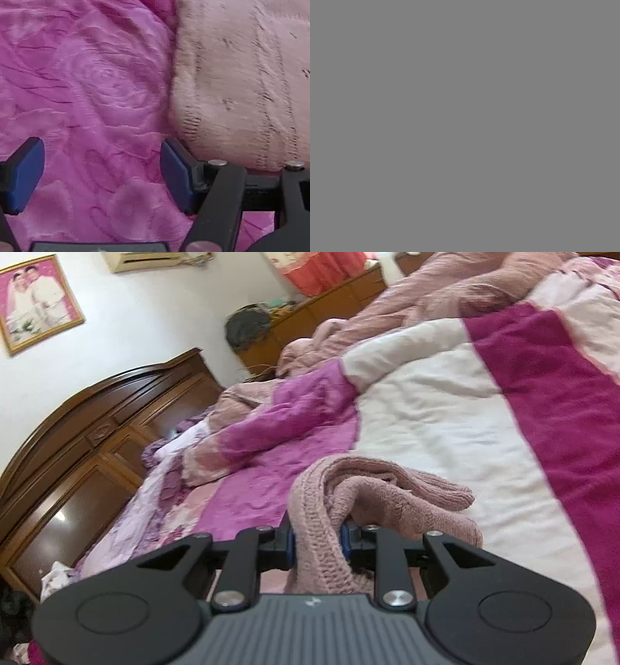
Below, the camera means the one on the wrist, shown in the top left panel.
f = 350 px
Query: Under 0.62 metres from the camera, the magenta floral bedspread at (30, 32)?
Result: Yes
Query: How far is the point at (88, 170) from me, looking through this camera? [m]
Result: Roughly 0.200 metres.
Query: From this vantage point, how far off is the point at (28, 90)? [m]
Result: Roughly 0.224 metres.
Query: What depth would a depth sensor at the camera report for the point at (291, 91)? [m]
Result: Approximately 0.243 metres.
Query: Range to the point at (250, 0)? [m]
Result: Close to 0.307 metres.
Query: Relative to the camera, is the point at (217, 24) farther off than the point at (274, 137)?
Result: Yes
